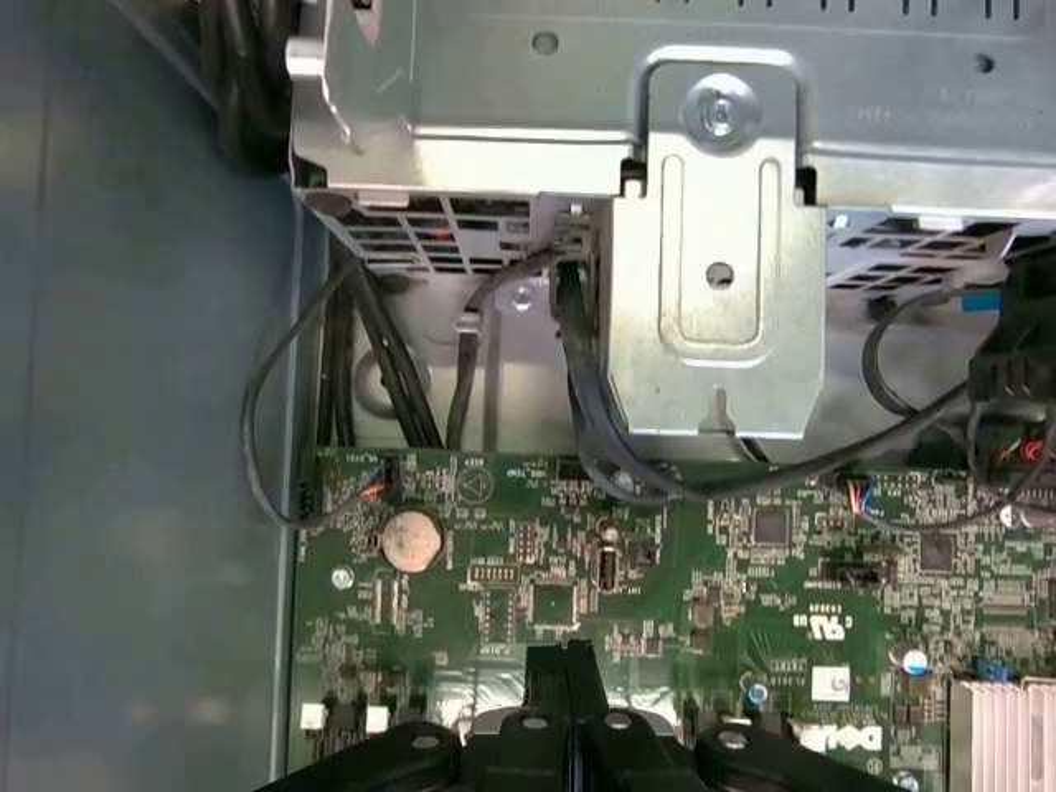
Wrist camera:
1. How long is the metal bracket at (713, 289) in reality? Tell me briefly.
Around 8.6 cm, longest side.
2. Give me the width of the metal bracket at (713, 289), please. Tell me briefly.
About 4.7 cm, judging by the image.
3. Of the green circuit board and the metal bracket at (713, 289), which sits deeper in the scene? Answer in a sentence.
The green circuit board is the farther one.
